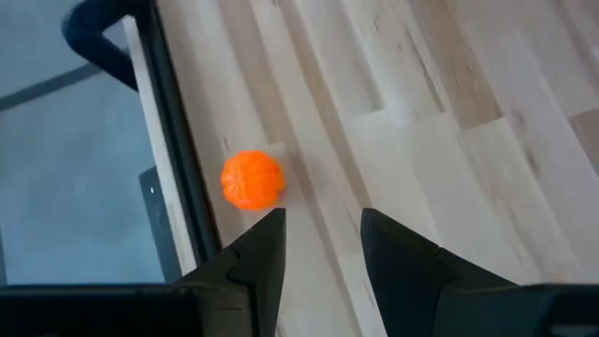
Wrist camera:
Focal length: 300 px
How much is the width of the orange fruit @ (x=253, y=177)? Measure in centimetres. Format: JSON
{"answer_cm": 5.2}

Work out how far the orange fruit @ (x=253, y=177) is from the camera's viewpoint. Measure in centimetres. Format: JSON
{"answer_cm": 24.2}

